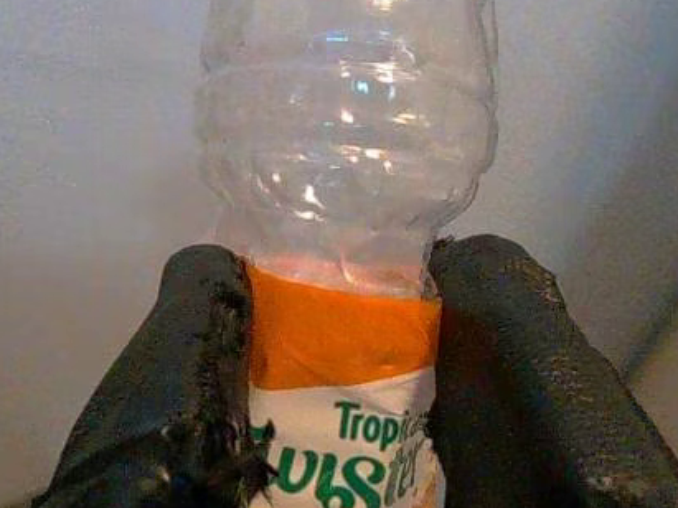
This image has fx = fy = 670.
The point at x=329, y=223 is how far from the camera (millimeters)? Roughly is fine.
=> approx. 86 mm
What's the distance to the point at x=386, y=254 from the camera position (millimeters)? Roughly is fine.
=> approx. 88 mm
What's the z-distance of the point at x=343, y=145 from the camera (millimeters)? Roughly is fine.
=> approx. 85 mm
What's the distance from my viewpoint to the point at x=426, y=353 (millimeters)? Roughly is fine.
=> approx. 88 mm
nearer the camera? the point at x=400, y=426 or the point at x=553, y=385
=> the point at x=553, y=385
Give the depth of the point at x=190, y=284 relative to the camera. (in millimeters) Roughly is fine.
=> approx. 84 mm
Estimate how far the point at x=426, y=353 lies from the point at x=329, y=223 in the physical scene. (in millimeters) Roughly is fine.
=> approx. 21 mm
